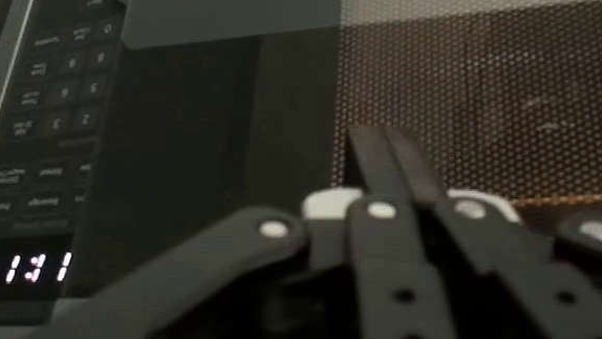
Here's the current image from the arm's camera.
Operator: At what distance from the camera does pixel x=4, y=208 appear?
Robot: The picture puts pixel x=4, y=208 at a depth of 31.6 centimetres.
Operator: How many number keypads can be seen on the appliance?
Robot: There is one number keypad.
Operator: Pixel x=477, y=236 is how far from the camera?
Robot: Pixel x=477, y=236 has a depth from the camera of 12.3 centimetres.
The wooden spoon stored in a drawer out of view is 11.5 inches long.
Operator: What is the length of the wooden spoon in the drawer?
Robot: The wooden spoon is 11.5 inches long.
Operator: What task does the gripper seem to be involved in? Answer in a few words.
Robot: Using a microwave
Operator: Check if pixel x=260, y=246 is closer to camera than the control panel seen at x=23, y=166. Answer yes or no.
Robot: yes
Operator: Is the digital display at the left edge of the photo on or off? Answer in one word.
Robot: On
